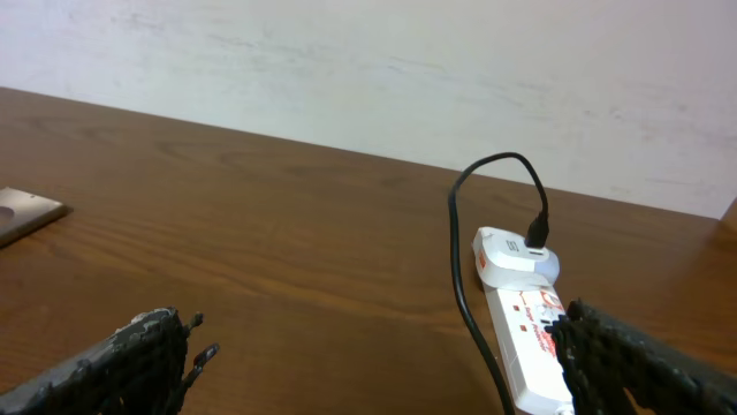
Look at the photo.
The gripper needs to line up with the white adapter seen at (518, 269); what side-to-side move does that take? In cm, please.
right: 14.1 cm

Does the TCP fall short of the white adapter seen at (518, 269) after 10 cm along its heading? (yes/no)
yes

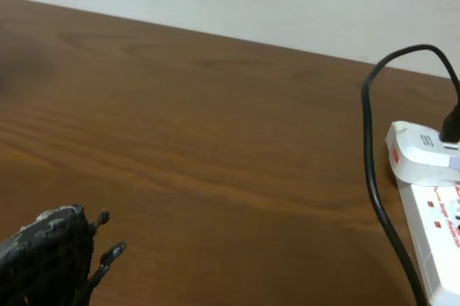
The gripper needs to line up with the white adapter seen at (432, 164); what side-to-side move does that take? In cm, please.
right: 14.1 cm

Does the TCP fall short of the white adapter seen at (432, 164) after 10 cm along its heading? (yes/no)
yes

